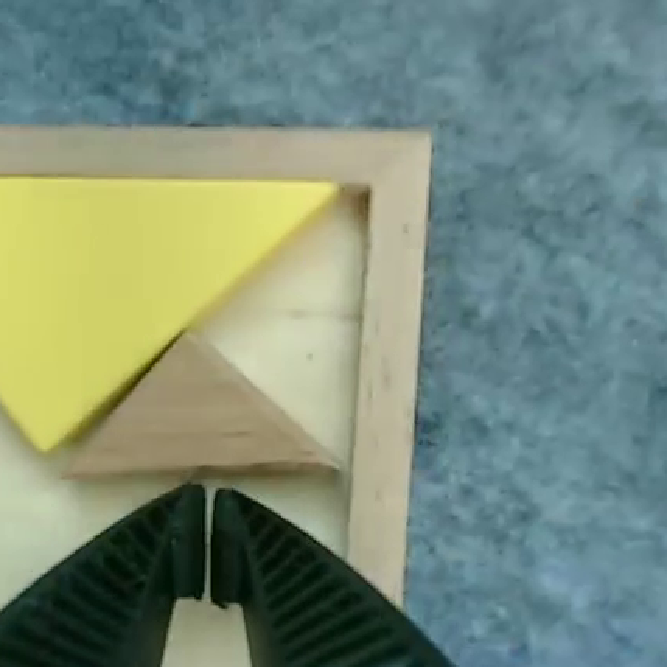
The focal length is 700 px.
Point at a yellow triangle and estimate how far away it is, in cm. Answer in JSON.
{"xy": [61, 263], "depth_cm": 12.3}
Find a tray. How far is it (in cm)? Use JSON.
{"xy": [395, 310], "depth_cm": 11.6}
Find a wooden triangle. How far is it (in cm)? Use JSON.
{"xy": [199, 419], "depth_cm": 12.2}
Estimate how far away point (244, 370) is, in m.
0.125
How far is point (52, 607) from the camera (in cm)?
9.2
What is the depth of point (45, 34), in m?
0.136
